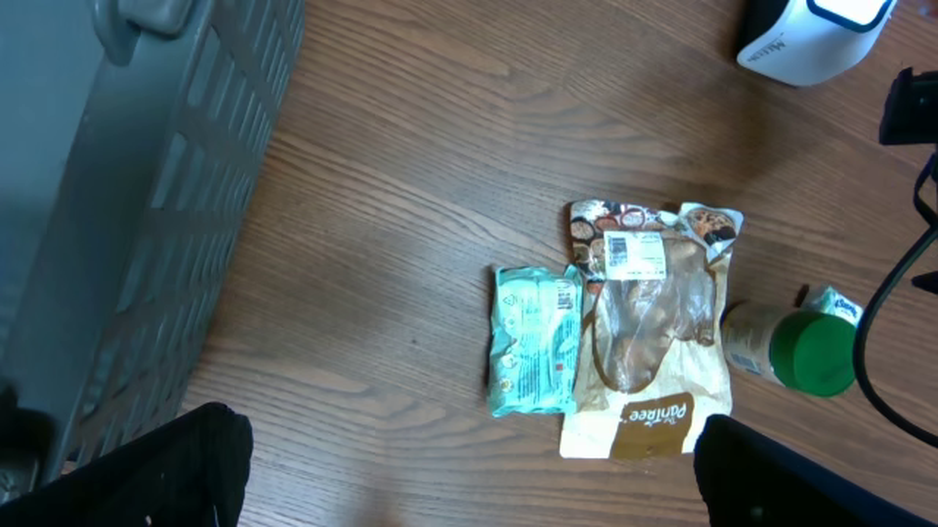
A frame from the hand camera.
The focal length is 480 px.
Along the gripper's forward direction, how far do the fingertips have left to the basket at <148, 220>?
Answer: Roughly 6.5 centimetres.
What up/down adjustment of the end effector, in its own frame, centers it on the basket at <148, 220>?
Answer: Up: 2.1 centimetres.
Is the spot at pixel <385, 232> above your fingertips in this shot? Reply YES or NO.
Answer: YES.
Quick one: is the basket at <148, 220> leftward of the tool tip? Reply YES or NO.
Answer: YES.
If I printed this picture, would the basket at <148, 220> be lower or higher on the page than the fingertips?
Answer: Higher.
